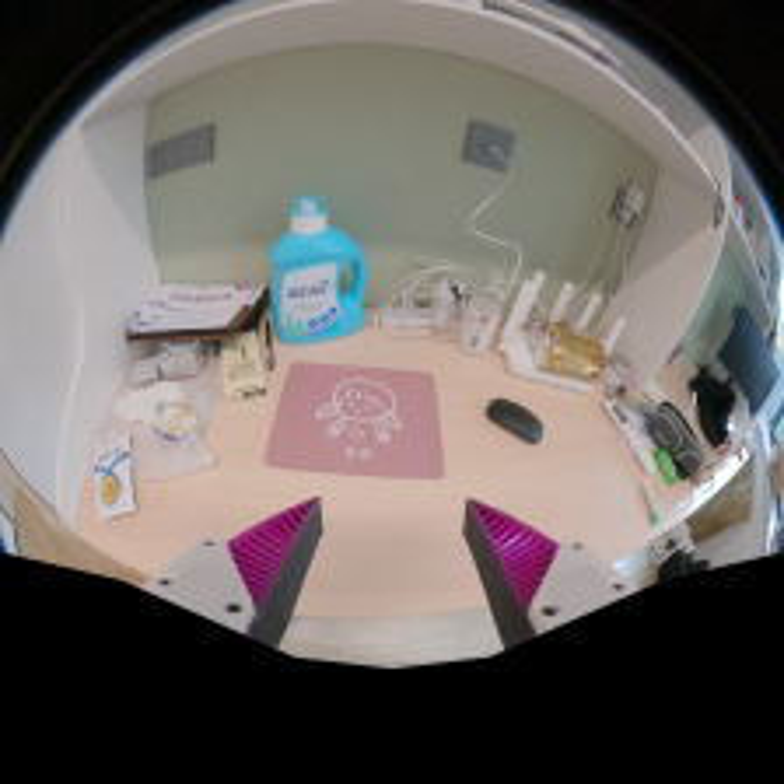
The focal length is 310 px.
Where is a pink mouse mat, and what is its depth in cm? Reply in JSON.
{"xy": [351, 418], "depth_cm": 47.6}
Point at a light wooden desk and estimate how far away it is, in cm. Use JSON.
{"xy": [404, 502], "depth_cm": 39.5}
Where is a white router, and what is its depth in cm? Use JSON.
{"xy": [530, 355], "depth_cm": 58.9}
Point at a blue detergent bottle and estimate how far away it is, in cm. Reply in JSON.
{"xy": [316, 267], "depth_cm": 46.4}
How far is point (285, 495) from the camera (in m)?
0.38
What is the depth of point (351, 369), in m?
0.55
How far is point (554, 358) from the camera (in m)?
0.54
